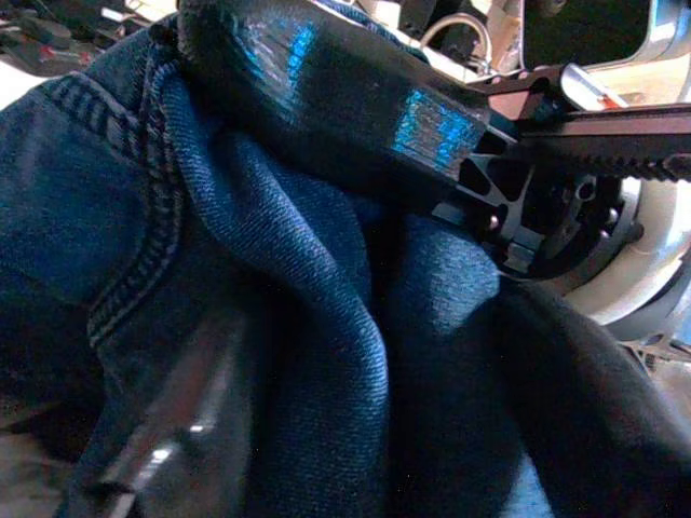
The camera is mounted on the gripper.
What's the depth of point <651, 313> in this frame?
I'd say 12.2 cm.
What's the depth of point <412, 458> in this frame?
I'd say 8.0 cm.
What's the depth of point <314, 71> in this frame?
I'd say 7.7 cm.
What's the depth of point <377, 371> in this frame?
I'd say 7.6 cm.
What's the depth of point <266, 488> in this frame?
I'd say 7.4 cm.
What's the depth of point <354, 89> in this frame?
I'd say 7.9 cm.
